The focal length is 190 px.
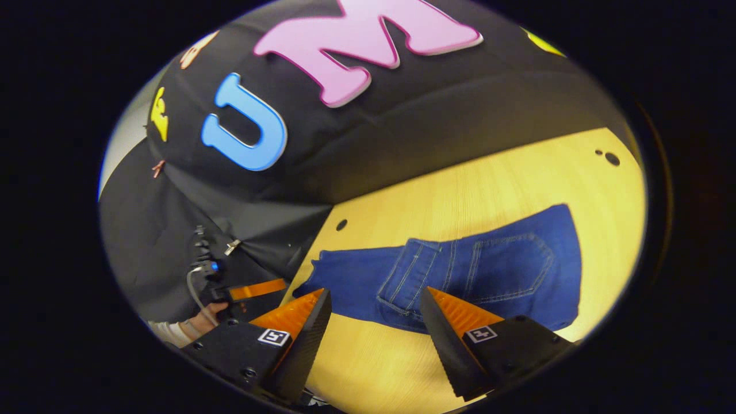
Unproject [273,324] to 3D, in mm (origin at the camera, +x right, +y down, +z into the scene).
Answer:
(-56, 75, 78)

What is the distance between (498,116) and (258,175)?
2.156 ft

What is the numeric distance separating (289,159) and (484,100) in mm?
501

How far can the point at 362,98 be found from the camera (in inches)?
11.90

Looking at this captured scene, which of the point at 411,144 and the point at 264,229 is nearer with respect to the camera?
the point at 411,144

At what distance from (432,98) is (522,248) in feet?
1.09

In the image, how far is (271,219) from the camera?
23.43 inches

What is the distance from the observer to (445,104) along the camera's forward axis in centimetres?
28.0

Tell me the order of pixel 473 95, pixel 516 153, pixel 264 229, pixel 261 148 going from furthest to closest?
pixel 264 229
pixel 261 148
pixel 516 153
pixel 473 95

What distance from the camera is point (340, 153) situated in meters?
0.44

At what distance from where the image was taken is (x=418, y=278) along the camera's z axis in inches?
10.79

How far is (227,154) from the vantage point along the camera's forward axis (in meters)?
0.41

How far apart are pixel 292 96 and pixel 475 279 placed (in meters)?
0.52

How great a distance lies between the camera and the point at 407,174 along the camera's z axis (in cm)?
48.3

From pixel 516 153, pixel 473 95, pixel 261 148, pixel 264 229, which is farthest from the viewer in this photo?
pixel 264 229

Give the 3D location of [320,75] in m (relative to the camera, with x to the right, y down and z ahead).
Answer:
(-0.095, -0.303, 0.256)

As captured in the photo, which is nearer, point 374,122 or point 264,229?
point 374,122

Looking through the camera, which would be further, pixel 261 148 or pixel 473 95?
pixel 261 148

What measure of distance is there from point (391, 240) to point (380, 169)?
0.699 ft

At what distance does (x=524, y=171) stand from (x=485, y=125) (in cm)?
13.9

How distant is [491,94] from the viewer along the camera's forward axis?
22.3 cm

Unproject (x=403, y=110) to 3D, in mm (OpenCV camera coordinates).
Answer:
(70, -230, 315)

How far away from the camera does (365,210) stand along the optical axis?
56.1 cm
